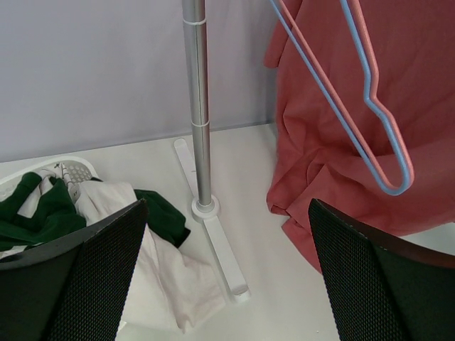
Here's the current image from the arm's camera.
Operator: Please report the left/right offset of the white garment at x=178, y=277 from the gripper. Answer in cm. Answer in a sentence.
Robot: The left/right gap between the gripper fingers and the white garment at x=178, y=277 measures 8.3 cm left.
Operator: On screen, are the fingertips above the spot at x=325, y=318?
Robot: Yes.
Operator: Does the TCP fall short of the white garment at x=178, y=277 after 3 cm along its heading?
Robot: yes
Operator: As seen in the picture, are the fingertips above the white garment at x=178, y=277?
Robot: Yes.
